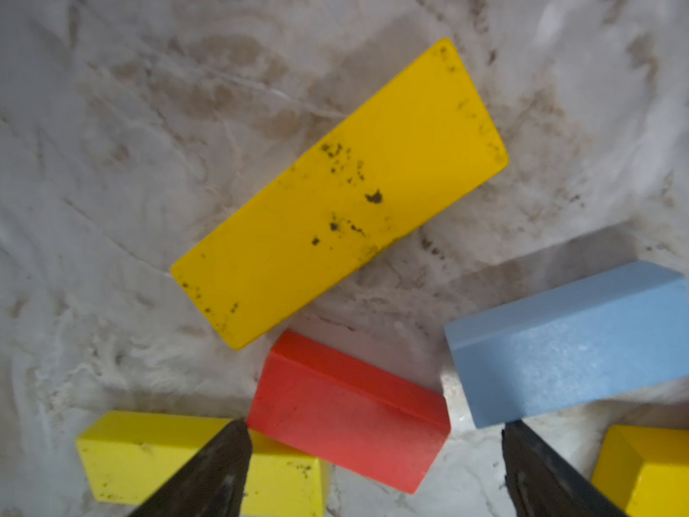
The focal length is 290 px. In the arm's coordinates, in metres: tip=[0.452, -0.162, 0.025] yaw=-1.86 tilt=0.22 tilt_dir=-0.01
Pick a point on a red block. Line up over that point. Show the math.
Red block: at (332, 406)
Where the gripper would land: (374, 433)
Gap right in the image ≈ -0.013 m
Gap up in the image ≈ 0.012 m
Image right, in the arm's axes = (cos(yaw), sin(yaw)) = (cos(-1.86), sin(-1.86)) = (-0.285, -0.958)
Image up, in the arm's axes = (-sin(yaw), cos(yaw)) = (0.958, -0.285)
Move = gap right × image right + gap up × image up = -0.013 × (-0.285, -0.958) + 0.012 × (0.958, -0.285) = (0.015, 0.009) m
New position = tip + move = (0.452, -0.162) + (0.015, 0.009) = (0.467, -0.153) m
Length of the move = √(0.015² + 0.009²) = 0.017 m
Lined up to begin with (within 0.02 m)? 0.017 < 0.02, so yes
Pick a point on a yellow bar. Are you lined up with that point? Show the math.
Yellow bar: at (415, 147)
Where the gripper would land: (374, 433)
Gap right in the image ≈ 0.011 m
Gap up in the image ≈ 0.082 m
Image right, in the arm's axes = (cos(yaw), sin(yaw)) = (cos(-1.86), sin(-1.86)) = (-0.285, -0.958)
Image up, in the arm's axes = (-sin(yaw), cos(yaw)) = (0.958, -0.285)
Move = gap right × image right + gap up × image up = 0.011 × (-0.285, -0.958) + 0.082 × (0.958, -0.285) = (0.075, -0.034) m
New position = tip + move = (0.452, -0.162) + (0.075, -0.034) = (0.527, -0.196) m
Length of the move = √(0.075² + (-0.034)²) = 0.082 m
Lined up (within 0.02 m)? 0.082 ≥ 0.02, so no
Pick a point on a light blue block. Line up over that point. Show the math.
Light blue block: at (593, 340)
Where the gripper would land: (374, 433)
Gap right in the image ≈ 0.059 m
Gap up in the image ≈ 0.035 m
Image right, in the arm's axes = (cos(yaw), sin(yaw)) = (cos(-1.86), sin(-1.86)) = (-0.285, -0.958)
Image up, in the arm's axes = (-sin(yaw), cos(yaw)) = (0.958, -0.285)
Move = gap right × image right + gap up × image up = 0.059 × (-0.285, -0.958) + 0.035 × (0.958, -0.285) = (0.017, -0.066) m
New position = tip + move = (0.452, -0.162) + (0.017, -0.066) = (0.469, -0.228) m
Length of the move = √(0.017² + (-0.066)²) = 0.068 m
Lined up to begin with (within 0.02 m)? 0.068 ≥ 0.02, so no
